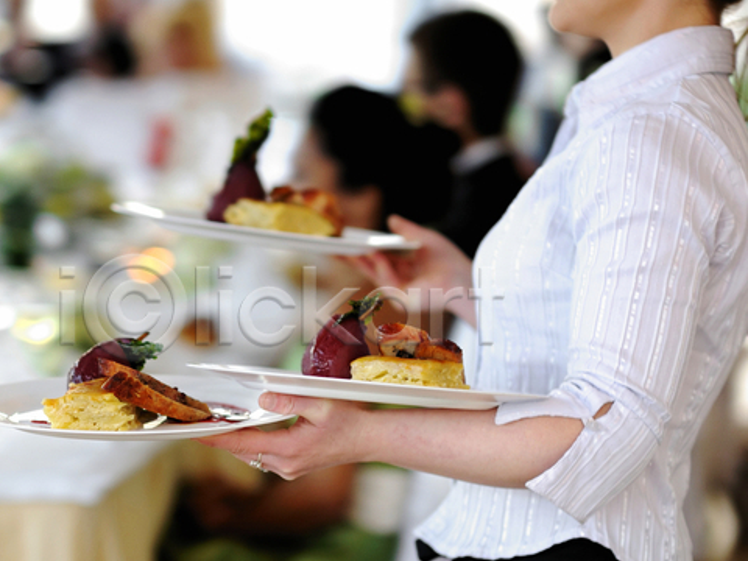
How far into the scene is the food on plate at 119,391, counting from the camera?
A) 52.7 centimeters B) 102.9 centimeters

B)

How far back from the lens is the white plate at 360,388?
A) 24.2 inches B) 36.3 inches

B)

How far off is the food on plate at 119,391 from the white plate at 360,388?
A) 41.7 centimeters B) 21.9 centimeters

B)

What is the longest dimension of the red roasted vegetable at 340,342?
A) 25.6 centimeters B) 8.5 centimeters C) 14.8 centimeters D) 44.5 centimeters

B)

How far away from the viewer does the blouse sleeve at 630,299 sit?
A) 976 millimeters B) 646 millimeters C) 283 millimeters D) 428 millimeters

A)

